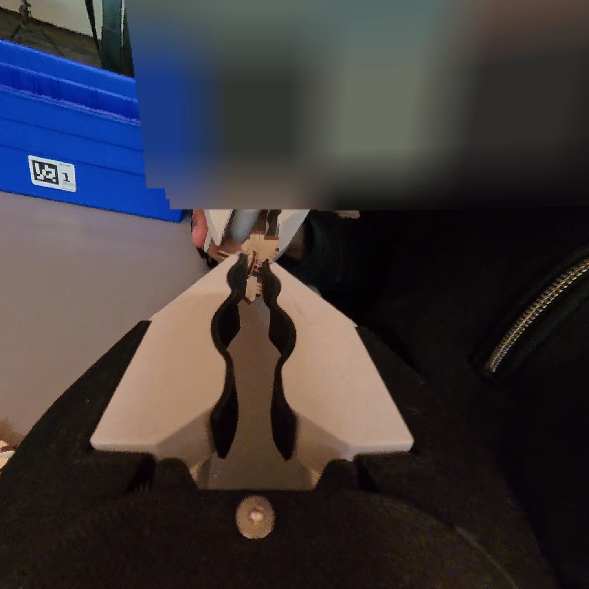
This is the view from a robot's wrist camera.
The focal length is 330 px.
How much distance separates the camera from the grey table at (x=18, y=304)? 0.219 metres.
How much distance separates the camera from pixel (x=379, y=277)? 0.336 metres.
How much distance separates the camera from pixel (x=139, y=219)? 0.360 metres.
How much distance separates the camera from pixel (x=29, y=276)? 0.241 metres.
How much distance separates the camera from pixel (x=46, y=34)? 3.719 metres.
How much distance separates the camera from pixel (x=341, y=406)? 0.073 metres.
